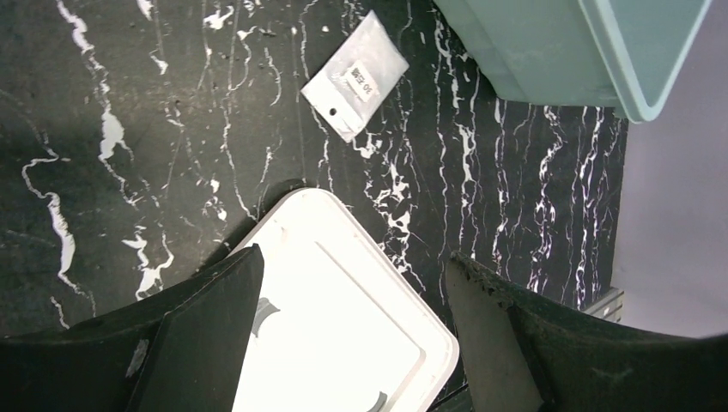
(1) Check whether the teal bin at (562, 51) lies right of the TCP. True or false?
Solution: True.
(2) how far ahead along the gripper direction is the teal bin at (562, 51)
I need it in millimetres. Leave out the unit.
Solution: 190
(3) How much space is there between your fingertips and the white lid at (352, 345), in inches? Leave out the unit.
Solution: 9.1
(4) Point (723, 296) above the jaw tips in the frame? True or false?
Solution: False.
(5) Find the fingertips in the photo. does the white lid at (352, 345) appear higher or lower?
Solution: Lower.
